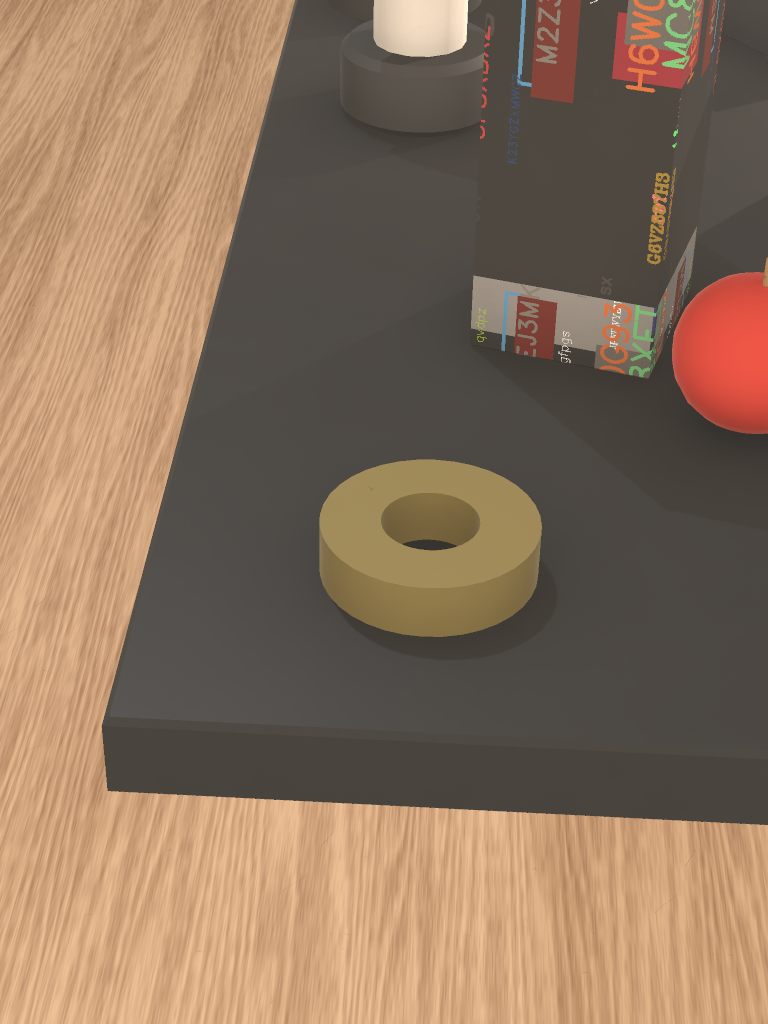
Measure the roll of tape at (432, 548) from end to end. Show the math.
Actual size ~ 6.9 cm
Endpoints: (320, 548), (539, 548)
Apparent size = 539 - 320 = 219 px
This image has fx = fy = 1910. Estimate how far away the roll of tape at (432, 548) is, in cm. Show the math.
Depth = focal length * actual size / apparent size = 1910 * 6.9 / 219 = 60.2 cm
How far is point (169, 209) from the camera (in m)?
2.496
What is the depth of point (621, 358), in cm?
72.2
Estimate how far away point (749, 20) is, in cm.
99.5
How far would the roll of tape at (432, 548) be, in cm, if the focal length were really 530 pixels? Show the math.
Depth = focal length * actual size / apparent size = 530 * 6.9 / 219 = 16.7 cm
